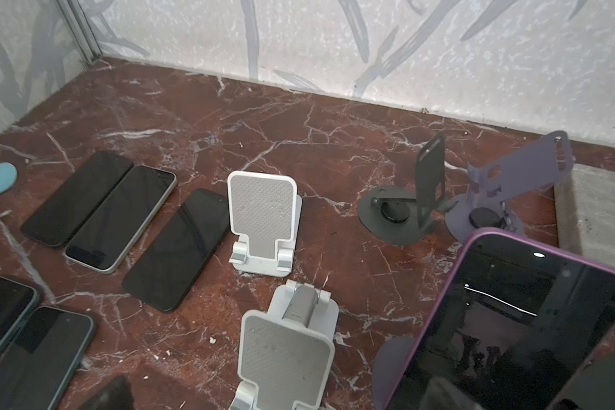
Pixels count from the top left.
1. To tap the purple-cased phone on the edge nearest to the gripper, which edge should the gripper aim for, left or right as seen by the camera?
Left
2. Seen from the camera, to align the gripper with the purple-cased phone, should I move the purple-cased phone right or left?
Left
